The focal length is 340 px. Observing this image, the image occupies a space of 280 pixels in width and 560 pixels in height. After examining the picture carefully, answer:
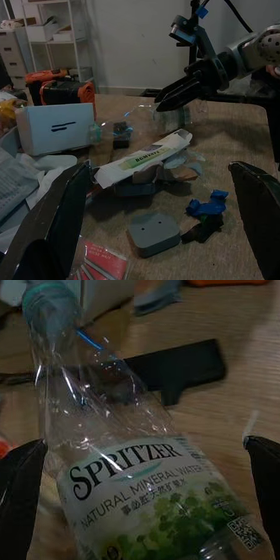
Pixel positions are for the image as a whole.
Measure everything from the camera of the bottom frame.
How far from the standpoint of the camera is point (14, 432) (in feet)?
0.568

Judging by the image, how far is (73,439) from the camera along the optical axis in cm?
12.3

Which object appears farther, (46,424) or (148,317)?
(148,317)

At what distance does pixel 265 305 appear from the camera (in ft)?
0.598

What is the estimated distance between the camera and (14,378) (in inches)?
7.38

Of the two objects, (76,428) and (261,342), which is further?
(261,342)

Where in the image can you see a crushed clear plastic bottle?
(137, 498)

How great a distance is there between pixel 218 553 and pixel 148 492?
2.5 centimetres

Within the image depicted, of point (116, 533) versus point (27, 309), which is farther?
point (27, 309)

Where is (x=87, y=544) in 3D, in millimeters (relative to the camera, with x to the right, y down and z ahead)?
(-16, 38, 106)

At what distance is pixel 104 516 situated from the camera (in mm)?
105

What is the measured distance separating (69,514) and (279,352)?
0.407ft

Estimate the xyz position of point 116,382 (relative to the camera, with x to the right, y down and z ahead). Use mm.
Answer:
(-10, -16, 141)

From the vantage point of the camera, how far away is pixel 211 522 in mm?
100

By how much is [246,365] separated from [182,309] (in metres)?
0.050

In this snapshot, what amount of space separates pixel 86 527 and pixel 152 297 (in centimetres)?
13.9

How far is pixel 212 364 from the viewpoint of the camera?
0.169 metres

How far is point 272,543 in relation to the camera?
0.091 metres
